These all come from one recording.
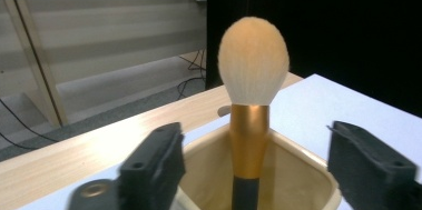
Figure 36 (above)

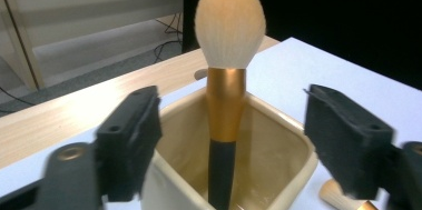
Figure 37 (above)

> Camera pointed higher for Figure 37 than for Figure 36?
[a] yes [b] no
[b]
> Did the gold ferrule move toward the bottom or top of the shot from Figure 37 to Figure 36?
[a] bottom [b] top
[a]
